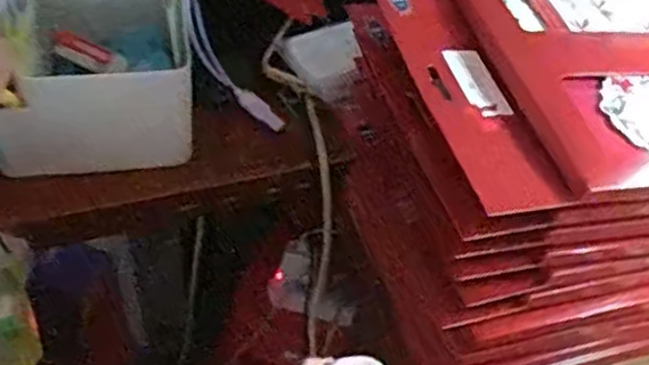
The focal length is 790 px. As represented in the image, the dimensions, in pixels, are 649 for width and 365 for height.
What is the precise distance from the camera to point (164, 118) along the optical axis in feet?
1.91

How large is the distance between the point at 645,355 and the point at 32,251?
3.201 feet

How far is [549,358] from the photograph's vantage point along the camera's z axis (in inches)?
20.17

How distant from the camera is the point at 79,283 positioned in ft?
4.03

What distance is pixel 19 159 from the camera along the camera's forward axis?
1.910 feet

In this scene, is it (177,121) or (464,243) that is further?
(177,121)

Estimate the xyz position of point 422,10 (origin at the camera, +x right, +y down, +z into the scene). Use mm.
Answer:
(60, -105, 483)

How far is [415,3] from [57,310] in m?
0.93

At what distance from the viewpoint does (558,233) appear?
0.42 meters

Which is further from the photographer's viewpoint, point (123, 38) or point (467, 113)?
point (123, 38)

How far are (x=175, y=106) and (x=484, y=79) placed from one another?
0.754 feet

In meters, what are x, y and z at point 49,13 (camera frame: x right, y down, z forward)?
(-0.214, -0.132, 0.619)

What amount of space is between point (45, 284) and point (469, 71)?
976 millimetres

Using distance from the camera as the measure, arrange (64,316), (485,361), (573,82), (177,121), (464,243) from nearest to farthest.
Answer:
(464,243) < (573,82) < (485,361) < (177,121) < (64,316)

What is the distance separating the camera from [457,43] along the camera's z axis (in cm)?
46.9

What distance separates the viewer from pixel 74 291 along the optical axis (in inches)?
48.32

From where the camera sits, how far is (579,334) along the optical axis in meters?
0.51

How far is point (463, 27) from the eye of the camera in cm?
46.6

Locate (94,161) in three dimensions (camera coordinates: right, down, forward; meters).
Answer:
(-0.173, -0.016, 0.599)

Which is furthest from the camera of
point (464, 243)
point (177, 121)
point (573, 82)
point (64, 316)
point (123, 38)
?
point (64, 316)

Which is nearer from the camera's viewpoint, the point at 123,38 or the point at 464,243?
the point at 464,243

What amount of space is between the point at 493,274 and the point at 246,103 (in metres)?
0.28

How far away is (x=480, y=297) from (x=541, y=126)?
10.2 cm
